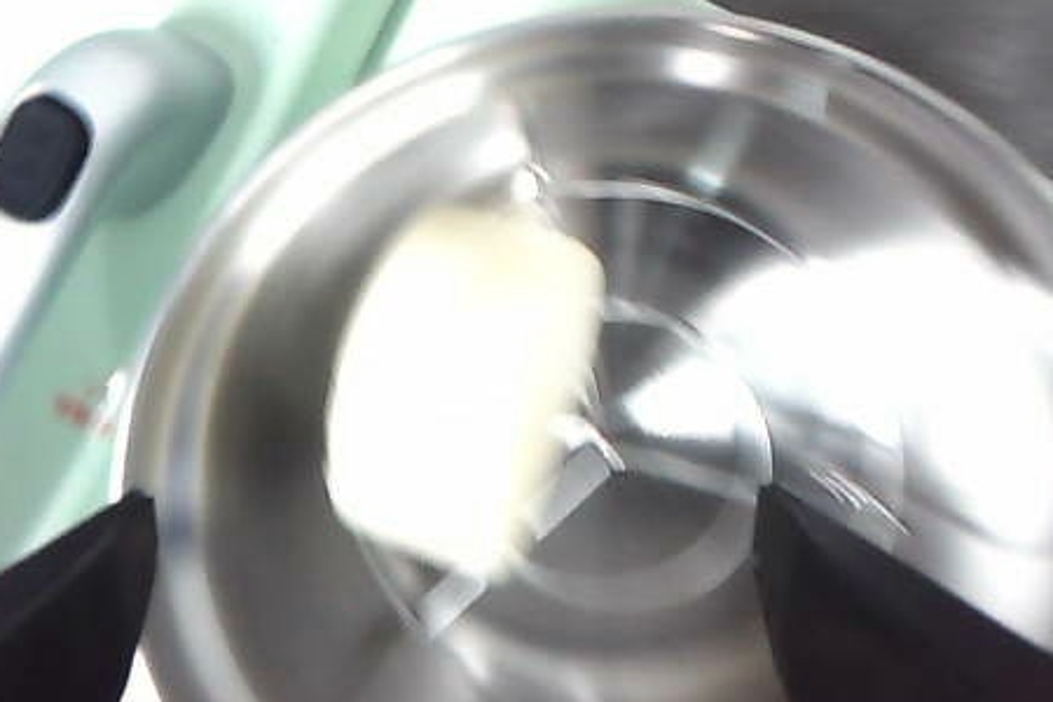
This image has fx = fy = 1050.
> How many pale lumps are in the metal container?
Just one.
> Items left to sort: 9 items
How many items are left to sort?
There are 9 items left to sort.
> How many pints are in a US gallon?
8 pints.
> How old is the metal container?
Can't tell from the photo.
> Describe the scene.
A shiny, round metal container holds a pale, cream-coloured lump, with bright reflections on the metal. Two dark gripper fingers reach in from the lower left and right. A pale green surface and a grey object with a black end are at the upper left.
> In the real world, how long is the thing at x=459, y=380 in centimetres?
I'd put the thing at x=459, y=380 at 6.6 cm.
